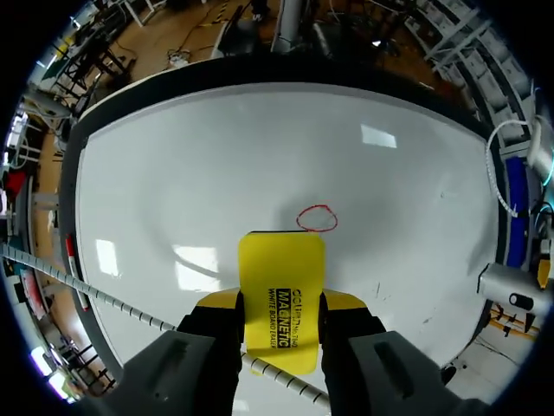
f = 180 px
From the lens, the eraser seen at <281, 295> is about 8.9 centimetres away.
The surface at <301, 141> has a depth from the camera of 17.3 centimetres.
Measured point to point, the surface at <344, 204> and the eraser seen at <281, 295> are 11.8 centimetres apart.
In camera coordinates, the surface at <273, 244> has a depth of 9.3 centimetres.
